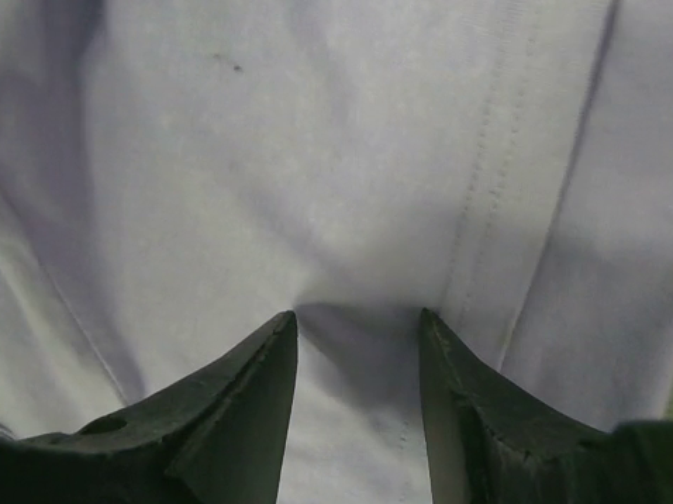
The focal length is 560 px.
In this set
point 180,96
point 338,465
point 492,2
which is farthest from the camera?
point 338,465

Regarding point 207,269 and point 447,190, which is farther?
point 207,269

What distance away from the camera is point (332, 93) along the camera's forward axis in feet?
0.461

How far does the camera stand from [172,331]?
0.617 feet

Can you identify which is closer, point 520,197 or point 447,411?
point 447,411

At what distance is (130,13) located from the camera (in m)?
0.155

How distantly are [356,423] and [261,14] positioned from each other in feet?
0.393

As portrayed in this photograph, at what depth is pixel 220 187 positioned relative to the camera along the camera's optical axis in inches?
6.38

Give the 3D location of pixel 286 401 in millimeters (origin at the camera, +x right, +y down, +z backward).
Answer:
(-12, 37, -137)

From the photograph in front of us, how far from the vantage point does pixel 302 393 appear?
0.176 meters

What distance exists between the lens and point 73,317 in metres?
0.193

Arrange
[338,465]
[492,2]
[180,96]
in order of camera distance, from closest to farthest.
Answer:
1. [492,2]
2. [180,96]
3. [338,465]

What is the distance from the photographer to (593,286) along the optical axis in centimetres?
13.1

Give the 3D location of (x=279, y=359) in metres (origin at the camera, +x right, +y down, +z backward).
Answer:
(-0.013, 0.025, -0.128)

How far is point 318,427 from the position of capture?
17.8 cm

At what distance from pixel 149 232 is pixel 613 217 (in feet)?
0.437

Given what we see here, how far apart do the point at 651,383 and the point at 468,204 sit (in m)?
0.065

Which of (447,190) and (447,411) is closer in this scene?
(447,411)

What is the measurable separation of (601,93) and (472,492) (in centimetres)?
9.2

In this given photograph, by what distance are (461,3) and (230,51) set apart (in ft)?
0.201

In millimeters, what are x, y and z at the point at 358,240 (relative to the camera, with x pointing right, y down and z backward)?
(6, -3, -151)

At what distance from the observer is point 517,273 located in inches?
5.41

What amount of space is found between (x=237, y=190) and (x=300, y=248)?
0.024 meters
